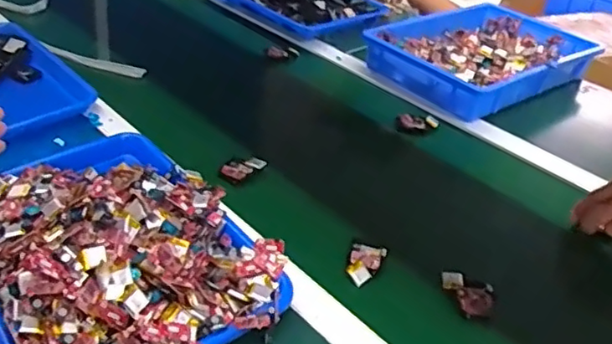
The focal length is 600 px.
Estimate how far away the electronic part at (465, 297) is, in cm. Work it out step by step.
Endpoints: (440, 282), (494, 305)
Actual span ≈ 5.9 cm
Span in pixels = sqrt((494 - 440)^2 + (305 - 282)^2) = 59 px
Depth = focal length * actual span / span in pixels = 600 * 5.9 / 59 = 60.0 cm
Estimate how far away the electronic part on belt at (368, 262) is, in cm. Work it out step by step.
Endpoints: (367, 244), (359, 287)
Actual span ≈ 4.7 cm
Span in pixels = sqrt((367 - 359)^2 + (287 - 244)^2) = 44 px
Depth = focal length * actual span / span in pixels = 600 * 4.7 / 44 = 64.1 cm
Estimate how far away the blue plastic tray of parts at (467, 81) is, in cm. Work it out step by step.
Endpoints: (387, 79), (592, 41)
Actual span ≈ 37.0 cm
Span in pixels = sqrt((592 - 387)^2 + (79 - 41)^2) = 208 px
Depth = focal length * actual span / span in pixels = 600 * 37.0 / 208 = 106.7 cm
